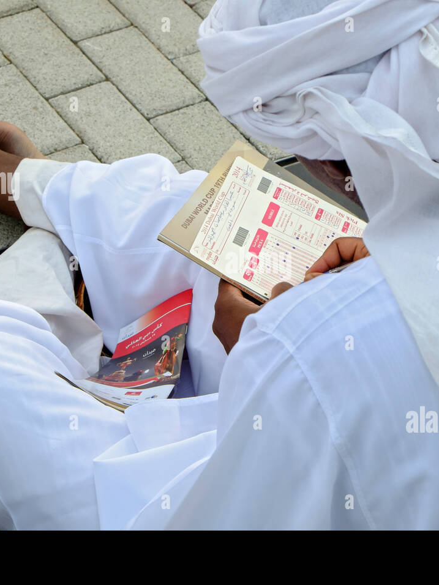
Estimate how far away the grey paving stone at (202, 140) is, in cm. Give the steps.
Opposite edges: (159, 116), (208, 170)
Physical size ≈ 24.6 cm
Apparent size = √((208 - 159)² + (170 - 116)²) = 73 px
Focal length ≈ 760 px
Distance from the camera = focal length × physical size / apparent size = 760 × 24.6 / 73 = 256.1 cm
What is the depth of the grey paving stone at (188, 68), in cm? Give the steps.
Opposite edges: (174, 59), (199, 87)
Physical size ≈ 13.8 cm
Apparent size = √((199 - 174)² + (87 - 59)²) = 38 px
Distance from the camera = focal length × physical size / apparent size = 760 × 13.8 / 38 = 276.0 cm
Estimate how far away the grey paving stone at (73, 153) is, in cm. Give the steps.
Opposite edges: (47, 156), (95, 155)
Physical size ≈ 15.0 cm
Apparent size = √((95 - 47)² + (156 - 155)²) = 48 px
Distance from the camera = focal length × physical size / apparent size = 760 × 15.0 / 48 = 237.5 cm
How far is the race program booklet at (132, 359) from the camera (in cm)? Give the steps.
Opposite edges: (67, 382), (192, 289)
Physical size ≈ 33.2 cm
Apparent size = √((192 - 67)² + (382 - 289)²) = 156 px
Distance from the camera = focal length × physical size / apparent size = 760 × 33.2 / 156 = 161.7 cm
